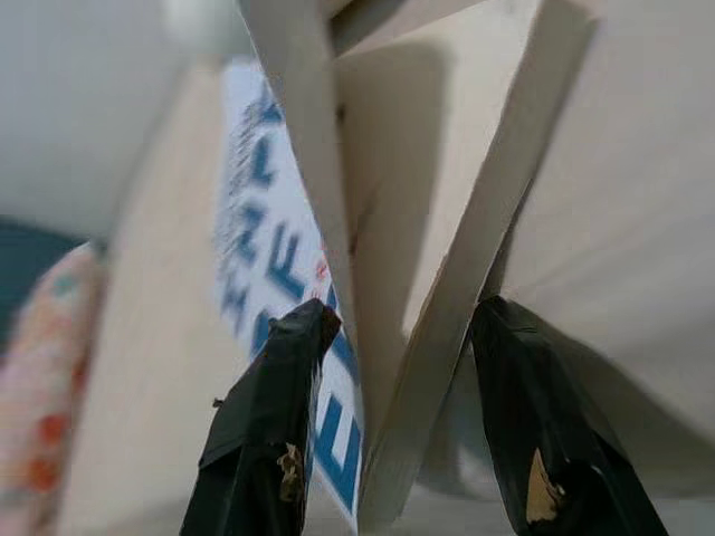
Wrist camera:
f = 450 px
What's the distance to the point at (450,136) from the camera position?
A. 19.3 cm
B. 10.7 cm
B.
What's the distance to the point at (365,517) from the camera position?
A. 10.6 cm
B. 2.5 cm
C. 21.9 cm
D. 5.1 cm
A.
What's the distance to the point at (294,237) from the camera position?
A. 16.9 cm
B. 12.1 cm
A.
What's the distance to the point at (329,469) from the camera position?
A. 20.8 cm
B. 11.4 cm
B.
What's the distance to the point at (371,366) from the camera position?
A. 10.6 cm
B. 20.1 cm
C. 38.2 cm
A.
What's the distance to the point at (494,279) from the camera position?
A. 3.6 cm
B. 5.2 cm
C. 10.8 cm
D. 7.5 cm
C.
